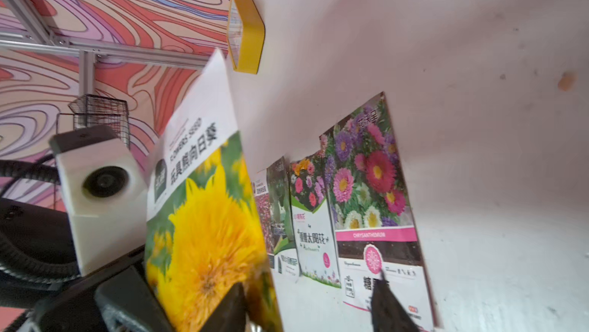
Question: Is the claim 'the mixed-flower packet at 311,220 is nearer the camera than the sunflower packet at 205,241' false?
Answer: yes

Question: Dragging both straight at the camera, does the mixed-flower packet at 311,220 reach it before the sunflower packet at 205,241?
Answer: no

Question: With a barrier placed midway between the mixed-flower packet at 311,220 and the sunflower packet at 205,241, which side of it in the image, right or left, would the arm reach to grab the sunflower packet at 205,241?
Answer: left

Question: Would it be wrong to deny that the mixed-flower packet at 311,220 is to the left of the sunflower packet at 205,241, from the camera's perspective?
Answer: no

